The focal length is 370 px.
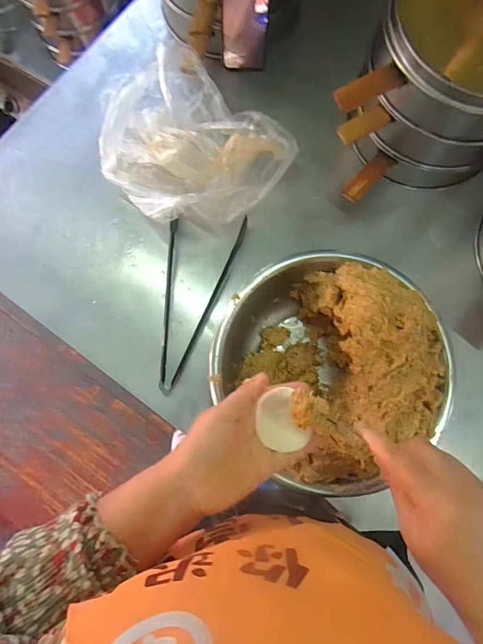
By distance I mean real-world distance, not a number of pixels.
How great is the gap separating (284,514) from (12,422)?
119.7 centimetres

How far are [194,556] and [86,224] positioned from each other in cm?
51.6

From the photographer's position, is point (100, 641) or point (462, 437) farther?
point (462, 437)

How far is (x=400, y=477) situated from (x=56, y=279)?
54.2 cm

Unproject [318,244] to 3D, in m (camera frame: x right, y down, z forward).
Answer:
(0.125, -0.126, 0.602)

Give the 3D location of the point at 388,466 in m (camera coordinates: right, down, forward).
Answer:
(0.112, 0.110, 0.282)

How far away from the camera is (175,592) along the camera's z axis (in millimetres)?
204

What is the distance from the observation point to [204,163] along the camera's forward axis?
1.786 feet

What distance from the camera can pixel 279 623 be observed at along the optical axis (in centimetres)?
18.6

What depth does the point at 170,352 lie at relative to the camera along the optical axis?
1.764 ft

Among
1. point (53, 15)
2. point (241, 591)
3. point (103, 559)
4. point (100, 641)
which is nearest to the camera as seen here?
point (100, 641)

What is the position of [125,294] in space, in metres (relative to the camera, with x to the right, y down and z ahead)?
(-0.182, -0.044, 0.578)

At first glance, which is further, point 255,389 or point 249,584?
point 255,389

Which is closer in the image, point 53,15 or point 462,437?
point 462,437

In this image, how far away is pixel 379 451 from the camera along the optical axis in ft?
0.943

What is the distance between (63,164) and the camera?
2.030 feet

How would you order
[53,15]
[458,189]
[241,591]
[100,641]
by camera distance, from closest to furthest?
[100,641]
[241,591]
[458,189]
[53,15]

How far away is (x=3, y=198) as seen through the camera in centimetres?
58.9

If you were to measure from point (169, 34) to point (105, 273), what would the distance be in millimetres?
449

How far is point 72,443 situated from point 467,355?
4.037 feet

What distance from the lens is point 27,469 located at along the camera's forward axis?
4.053ft

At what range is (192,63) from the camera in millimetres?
570

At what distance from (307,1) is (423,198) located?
0.361m
